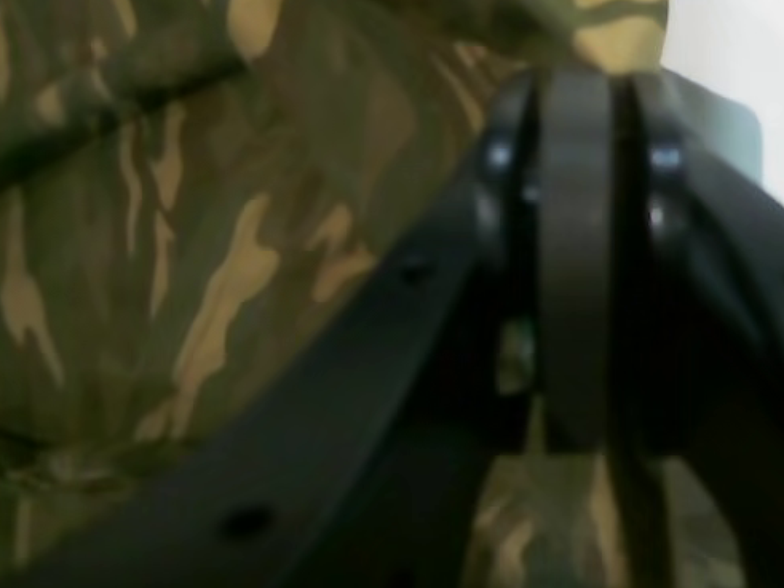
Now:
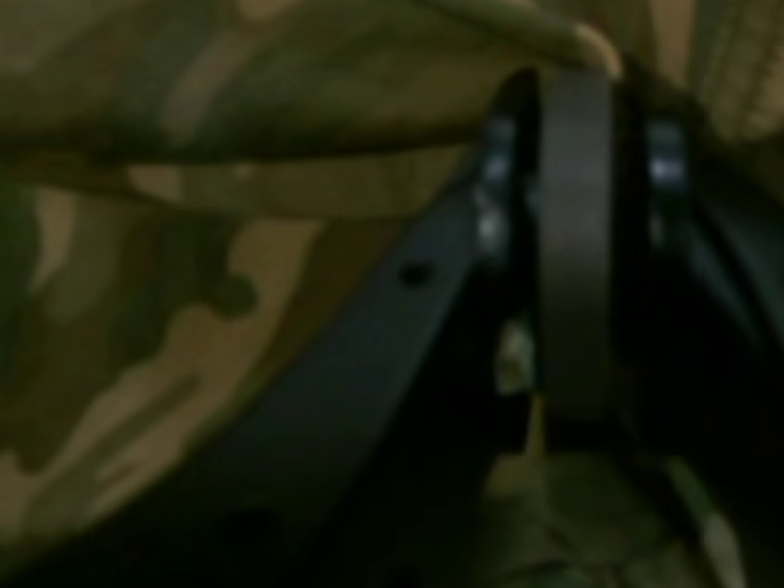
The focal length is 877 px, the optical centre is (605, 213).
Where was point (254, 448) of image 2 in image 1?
on the gripper
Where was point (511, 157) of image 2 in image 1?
on the gripper
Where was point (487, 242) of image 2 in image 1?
on the gripper
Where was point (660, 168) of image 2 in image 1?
on the gripper
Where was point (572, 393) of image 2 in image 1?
on the gripper
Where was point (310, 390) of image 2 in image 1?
on the gripper
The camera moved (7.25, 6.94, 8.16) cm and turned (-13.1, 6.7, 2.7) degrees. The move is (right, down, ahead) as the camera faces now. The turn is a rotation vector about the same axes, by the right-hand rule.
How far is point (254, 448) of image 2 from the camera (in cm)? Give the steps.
Same point in image 1: it moves with the camera, so can't triangulate
Depth ≈ 6.3 cm
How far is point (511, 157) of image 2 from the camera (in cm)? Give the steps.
Same point in image 1: it moves with the camera, so can't triangulate
Depth ≈ 9.8 cm
